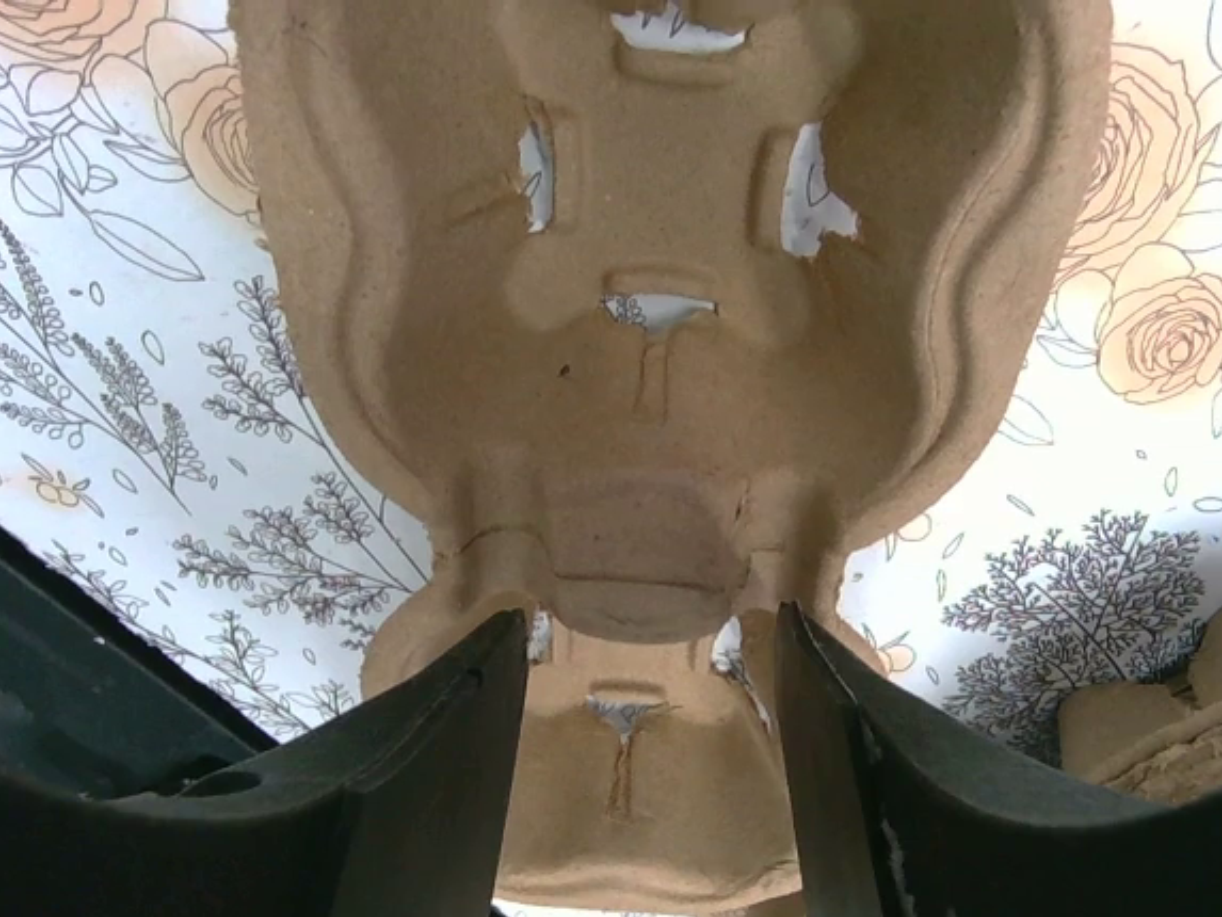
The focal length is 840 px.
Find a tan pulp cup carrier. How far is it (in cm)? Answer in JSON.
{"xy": [625, 480], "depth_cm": 14.2}
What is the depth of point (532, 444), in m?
0.142
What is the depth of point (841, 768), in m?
0.094
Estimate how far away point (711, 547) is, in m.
0.146
